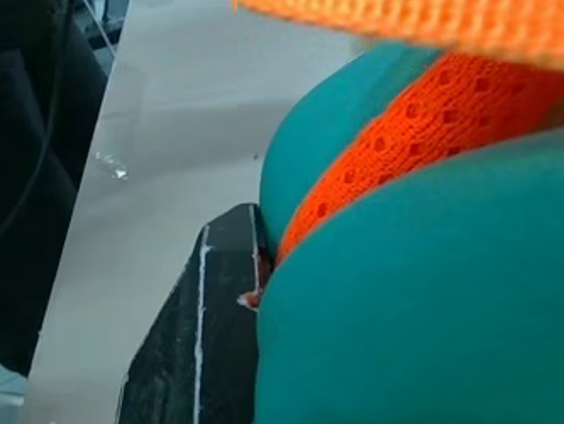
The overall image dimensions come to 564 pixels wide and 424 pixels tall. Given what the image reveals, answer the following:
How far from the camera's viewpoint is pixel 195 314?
2.70 inches

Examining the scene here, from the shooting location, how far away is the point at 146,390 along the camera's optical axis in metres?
0.07

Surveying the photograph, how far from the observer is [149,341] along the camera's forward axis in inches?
2.90

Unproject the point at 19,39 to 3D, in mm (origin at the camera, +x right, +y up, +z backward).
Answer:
(-161, 105, -391)

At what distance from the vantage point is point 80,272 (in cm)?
37.4

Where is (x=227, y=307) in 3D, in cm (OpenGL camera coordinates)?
(-0.6, -1.0, -6.8)

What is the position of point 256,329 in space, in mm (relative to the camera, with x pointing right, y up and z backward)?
(-2, -11, -63)

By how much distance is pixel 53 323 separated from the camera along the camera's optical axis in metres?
0.37

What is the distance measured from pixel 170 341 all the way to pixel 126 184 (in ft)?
1.18

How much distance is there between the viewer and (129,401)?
2.73 inches

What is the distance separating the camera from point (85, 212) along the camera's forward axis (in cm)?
40.1

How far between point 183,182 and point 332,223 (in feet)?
1.18

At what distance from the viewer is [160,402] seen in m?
0.07

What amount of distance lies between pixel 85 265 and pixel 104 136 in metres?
0.12

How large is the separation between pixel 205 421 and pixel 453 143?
0.106ft

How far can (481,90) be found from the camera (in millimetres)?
56
